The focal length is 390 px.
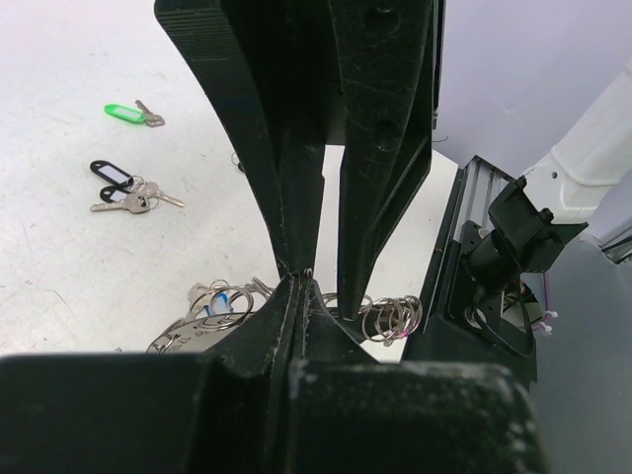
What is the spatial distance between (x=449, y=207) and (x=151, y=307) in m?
0.453

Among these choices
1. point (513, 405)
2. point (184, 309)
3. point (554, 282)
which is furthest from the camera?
point (554, 282)

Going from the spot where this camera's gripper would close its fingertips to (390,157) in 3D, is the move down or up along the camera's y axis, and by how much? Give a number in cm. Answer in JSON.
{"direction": "up", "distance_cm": 4.2}

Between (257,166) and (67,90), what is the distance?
1.499 ft

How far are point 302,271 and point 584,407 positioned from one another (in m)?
0.467

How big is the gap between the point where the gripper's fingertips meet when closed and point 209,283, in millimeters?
241

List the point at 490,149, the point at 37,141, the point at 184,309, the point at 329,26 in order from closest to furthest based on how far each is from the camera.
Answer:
1. the point at 329,26
2. the point at 184,309
3. the point at 37,141
4. the point at 490,149

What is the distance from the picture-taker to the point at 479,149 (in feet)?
2.356

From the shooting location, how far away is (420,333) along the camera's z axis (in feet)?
1.404

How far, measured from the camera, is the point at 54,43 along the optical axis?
0.504 metres

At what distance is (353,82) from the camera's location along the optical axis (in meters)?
0.103

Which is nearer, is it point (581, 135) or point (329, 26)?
point (329, 26)

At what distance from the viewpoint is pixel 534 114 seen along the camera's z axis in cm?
64.4

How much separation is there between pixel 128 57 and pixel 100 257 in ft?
1.126

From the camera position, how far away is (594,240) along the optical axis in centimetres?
69.5

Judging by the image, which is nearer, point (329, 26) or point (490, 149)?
point (329, 26)

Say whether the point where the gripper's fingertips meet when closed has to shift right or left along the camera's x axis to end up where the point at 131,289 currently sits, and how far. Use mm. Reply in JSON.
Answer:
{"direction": "left", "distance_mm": 154}

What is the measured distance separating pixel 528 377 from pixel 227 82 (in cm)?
47.0

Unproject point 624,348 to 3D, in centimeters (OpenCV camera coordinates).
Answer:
(43.6, 15.0, 53.8)

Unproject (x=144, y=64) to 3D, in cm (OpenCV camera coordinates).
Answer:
(-24.0, -25.1, 54.6)

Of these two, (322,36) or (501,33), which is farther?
(501,33)

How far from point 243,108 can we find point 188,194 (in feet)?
1.091

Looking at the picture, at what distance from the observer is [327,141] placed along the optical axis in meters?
0.163

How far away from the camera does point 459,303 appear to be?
464 millimetres

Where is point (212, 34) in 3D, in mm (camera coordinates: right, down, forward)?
(-27, -55, 102)

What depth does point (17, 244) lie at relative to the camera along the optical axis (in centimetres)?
32.7

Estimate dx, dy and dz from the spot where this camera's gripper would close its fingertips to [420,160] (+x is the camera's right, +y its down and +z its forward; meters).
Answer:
(0.049, -0.050, 0.010)
